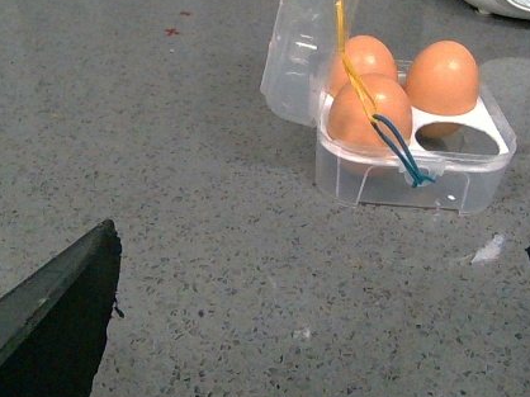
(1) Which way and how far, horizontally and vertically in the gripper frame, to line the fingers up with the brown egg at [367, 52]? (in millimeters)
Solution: right by 38 and down by 30
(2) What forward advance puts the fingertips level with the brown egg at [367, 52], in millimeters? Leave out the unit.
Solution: 181
